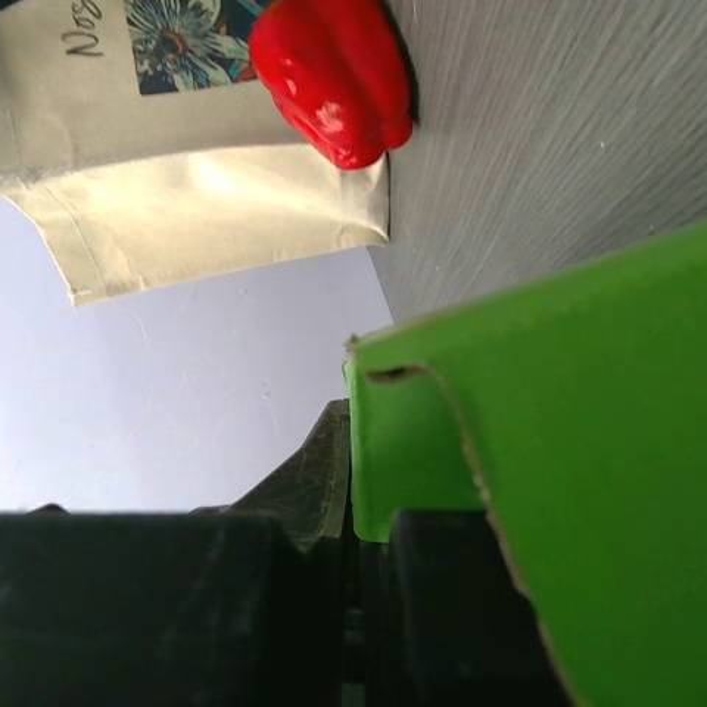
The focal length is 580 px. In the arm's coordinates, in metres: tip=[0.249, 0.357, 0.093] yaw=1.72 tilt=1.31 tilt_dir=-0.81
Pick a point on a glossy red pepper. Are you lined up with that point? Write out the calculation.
Glossy red pepper: pixel (327, 59)
Going straight down, the gripper lands at: (647, 330)
Offset right in the picture ≈ -0.166 m
Offset up in the picture ≈ -0.103 m, after correcting for the viewing angle (in raw pixels, the point is above the landing spot)
Picture right, in the arm's axes = (cos(yaw), sin(yaw)) = (cos(1.72), sin(1.72)) = (-0.149, 0.989)
Picture up, in the arm's axes = (-sin(yaw), cos(yaw)) = (-0.989, -0.149)
Move = offset right · picture right + offset up · picture up = -0.166 · (-0.149, 0.989) + (-0.103) · (-0.989, -0.149) = (0.127, -0.149) m
Goal = tip + move = (0.249, 0.357) + (0.127, -0.149) = (0.376, 0.208) m
Distance to move = √(0.127² + (-0.149)²) = 0.196 m
Lined up (within 0.02 m)? 0.196 ≥ 0.02, so no
